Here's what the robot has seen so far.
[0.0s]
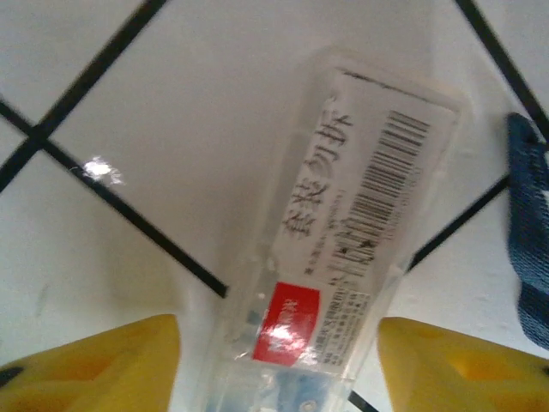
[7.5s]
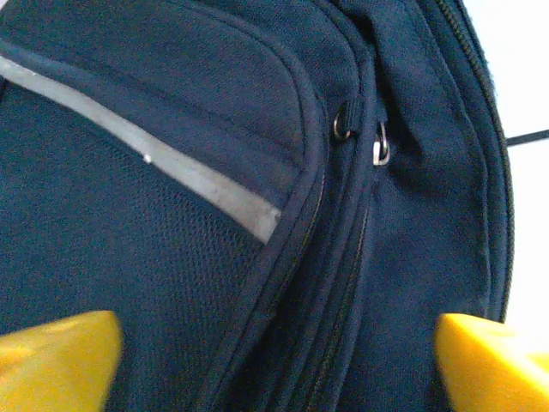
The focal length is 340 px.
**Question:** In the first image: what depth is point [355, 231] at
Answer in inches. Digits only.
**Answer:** 3.9

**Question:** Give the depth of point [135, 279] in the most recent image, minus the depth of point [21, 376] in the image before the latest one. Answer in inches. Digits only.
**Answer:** 2.1

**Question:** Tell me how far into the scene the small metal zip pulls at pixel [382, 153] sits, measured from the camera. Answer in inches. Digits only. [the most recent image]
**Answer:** 4.2

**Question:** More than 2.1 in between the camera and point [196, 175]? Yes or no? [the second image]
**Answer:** yes

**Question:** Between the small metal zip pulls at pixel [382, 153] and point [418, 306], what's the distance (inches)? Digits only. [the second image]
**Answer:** 1.9

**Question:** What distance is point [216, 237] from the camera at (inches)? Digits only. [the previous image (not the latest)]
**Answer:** 3.8

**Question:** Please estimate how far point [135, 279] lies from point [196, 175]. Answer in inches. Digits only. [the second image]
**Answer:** 1.6

